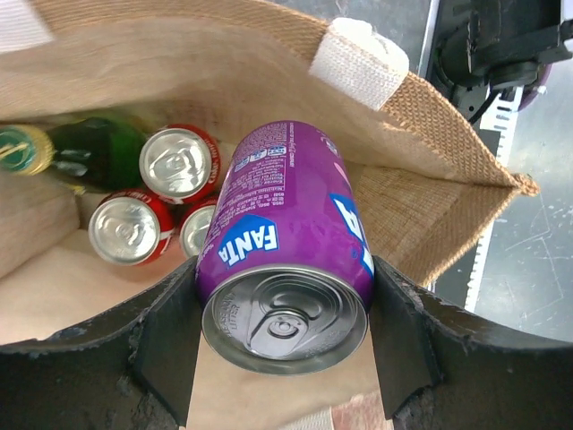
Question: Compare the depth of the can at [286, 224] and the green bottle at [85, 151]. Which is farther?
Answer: The green bottle.

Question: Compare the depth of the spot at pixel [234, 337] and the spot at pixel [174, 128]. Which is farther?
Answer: The spot at pixel [174, 128].

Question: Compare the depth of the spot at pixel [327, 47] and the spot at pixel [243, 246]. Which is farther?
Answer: The spot at pixel [327, 47].

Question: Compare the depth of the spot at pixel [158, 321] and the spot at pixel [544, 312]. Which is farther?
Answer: The spot at pixel [544, 312].

